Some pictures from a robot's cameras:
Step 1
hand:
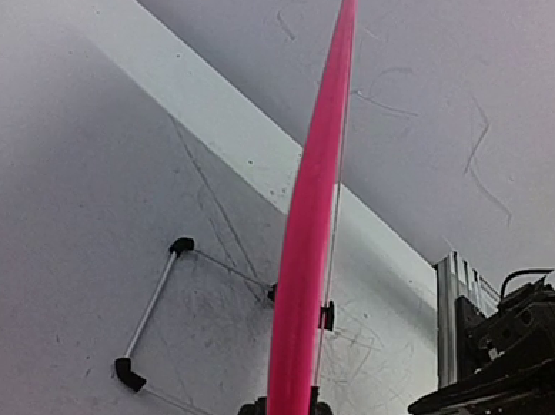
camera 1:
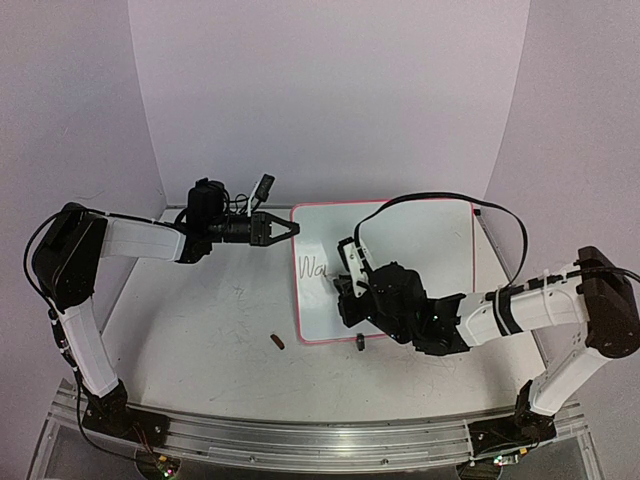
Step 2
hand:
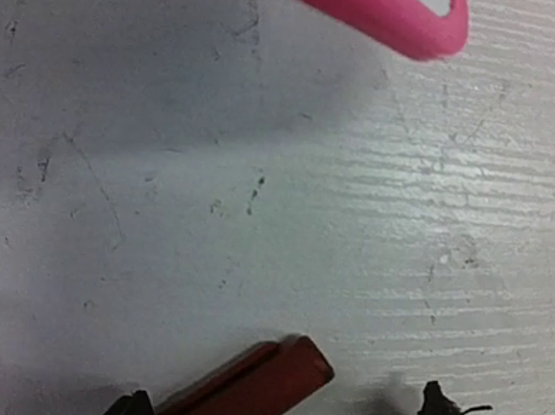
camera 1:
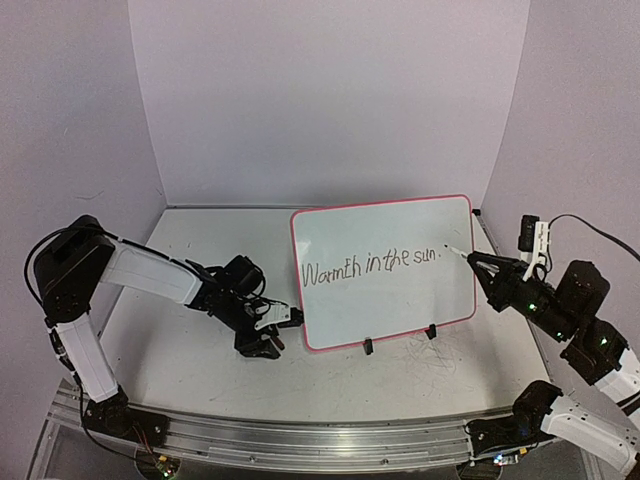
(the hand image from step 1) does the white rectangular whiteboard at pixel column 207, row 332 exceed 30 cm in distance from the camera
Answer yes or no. Yes.
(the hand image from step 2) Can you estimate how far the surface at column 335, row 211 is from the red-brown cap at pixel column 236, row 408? 4.7 cm.
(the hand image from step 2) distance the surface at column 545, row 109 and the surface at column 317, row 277 6.7 cm.
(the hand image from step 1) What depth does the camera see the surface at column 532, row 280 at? 74.4 cm.
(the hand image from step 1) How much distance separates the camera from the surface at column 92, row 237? 37.6 cm.
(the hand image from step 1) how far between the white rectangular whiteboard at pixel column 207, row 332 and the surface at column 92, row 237 12.3 cm.
